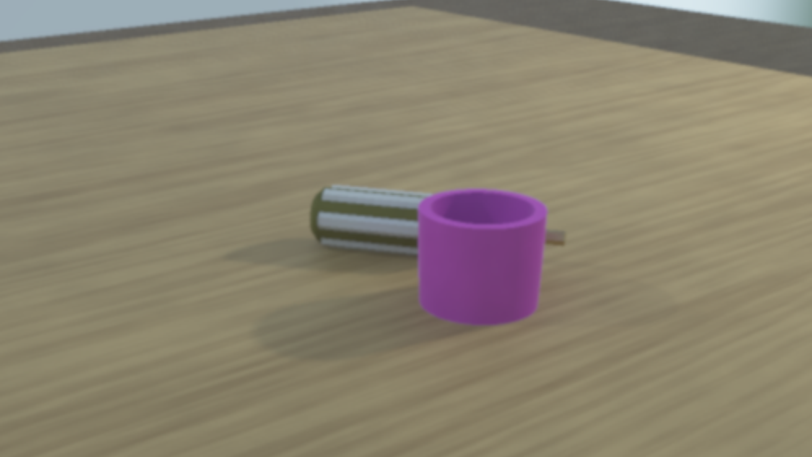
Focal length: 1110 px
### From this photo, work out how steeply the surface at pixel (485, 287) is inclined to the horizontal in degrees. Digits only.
88

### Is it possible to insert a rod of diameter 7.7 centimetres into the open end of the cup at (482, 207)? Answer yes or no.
No.

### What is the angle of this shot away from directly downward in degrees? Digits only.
71

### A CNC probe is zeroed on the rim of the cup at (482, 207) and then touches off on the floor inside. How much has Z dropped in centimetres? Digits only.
3.3

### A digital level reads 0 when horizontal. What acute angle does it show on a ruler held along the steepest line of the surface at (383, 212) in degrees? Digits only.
52

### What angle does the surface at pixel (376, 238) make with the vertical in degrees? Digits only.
23

